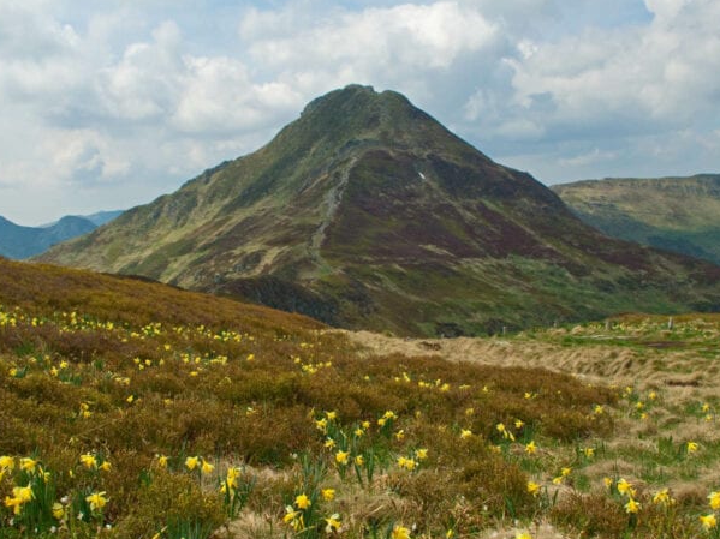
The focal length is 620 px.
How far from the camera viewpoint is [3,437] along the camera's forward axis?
6.34 metres

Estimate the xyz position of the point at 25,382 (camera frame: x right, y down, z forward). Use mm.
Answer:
(-4535, 1554, 8400)

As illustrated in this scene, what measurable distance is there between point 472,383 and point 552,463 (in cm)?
666

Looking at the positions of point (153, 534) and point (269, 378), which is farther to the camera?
point (269, 378)

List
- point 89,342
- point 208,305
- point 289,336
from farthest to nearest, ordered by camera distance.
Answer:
point 208,305, point 289,336, point 89,342

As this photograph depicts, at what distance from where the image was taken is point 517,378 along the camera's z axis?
16.0 meters

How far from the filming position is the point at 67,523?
4.40m

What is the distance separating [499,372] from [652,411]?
452 centimetres

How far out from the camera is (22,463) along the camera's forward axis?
477 centimetres

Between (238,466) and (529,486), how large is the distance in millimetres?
3015

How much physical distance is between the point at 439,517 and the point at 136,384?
6467 mm

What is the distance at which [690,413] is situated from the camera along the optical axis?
1292 cm

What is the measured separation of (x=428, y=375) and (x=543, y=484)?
9.13 metres

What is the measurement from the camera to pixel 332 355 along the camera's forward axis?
18532 millimetres

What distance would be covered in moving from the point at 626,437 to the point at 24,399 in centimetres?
932

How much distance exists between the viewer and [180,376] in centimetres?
1124

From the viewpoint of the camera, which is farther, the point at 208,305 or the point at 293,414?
the point at 208,305

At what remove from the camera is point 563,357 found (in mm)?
28101

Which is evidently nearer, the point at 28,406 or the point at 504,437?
the point at 28,406

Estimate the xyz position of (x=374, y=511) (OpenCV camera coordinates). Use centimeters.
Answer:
(13, 213, 532)

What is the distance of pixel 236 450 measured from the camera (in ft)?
24.6

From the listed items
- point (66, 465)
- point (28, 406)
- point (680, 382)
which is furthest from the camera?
point (680, 382)

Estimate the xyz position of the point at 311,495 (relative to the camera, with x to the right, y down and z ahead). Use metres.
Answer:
(-0.41, 1.96, 5.25)
